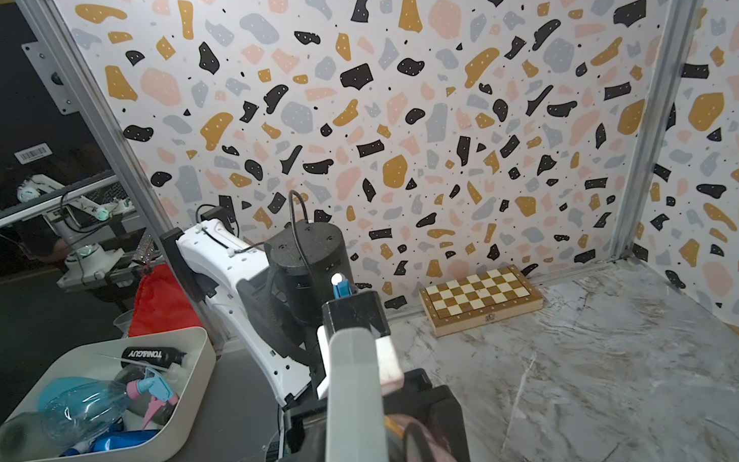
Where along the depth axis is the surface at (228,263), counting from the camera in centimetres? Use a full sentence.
The surface at (228,263) is at a depth of 37.1 centimetres.
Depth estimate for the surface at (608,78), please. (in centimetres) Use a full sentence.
The surface at (608,78) appears at a camera distance of 68.1 centimetres.
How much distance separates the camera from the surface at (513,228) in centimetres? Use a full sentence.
The surface at (513,228) sits 81.6 centimetres from the camera.
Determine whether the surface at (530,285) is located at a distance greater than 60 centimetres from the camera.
Yes
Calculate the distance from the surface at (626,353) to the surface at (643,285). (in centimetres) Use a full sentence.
The distance separating the surface at (626,353) and the surface at (643,285) is roughly 20.2 centimetres.
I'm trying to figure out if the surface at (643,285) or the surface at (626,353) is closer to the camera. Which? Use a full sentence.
Between the surface at (643,285) and the surface at (626,353), the one that comes first in depth is the surface at (626,353).
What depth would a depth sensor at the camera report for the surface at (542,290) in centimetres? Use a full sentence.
Seen from the camera, the surface at (542,290) lies at a depth of 78.0 centimetres.
